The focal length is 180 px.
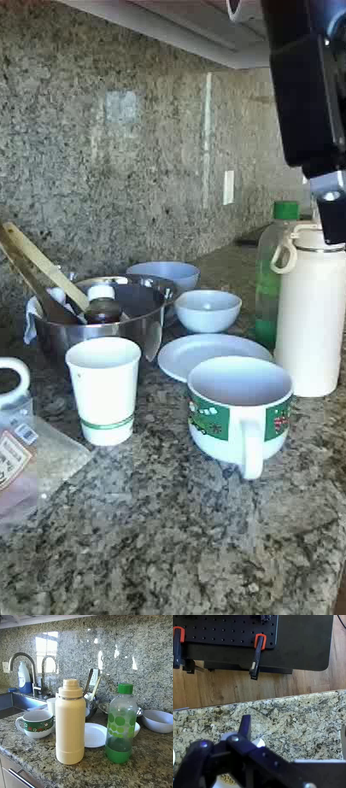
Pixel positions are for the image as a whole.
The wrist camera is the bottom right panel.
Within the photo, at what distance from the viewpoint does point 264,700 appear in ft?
1.55

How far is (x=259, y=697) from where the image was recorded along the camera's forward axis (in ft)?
4.78

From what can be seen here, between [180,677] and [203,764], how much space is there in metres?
1.50

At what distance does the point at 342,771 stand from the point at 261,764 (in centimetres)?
4.1

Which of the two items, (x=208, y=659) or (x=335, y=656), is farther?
(x=335, y=656)

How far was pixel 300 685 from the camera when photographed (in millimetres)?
1470

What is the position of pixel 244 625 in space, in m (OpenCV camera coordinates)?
(-0.041, -0.211, 0.490)

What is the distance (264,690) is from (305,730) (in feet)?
3.31

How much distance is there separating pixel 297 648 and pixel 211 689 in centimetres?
106.1

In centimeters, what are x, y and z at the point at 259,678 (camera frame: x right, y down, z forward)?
(0.2, -18.8, 145.5)

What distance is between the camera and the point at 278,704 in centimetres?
46.8

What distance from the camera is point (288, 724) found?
46.5cm

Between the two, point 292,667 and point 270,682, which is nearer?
point 292,667

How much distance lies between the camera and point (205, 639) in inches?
19.57

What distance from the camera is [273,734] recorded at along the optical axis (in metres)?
0.46

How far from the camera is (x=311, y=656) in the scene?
51.7 centimetres

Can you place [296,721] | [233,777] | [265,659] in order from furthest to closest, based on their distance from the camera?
1. [265,659]
2. [296,721]
3. [233,777]

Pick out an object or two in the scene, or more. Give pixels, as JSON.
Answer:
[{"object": "white vessel", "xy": [227, 779]}]
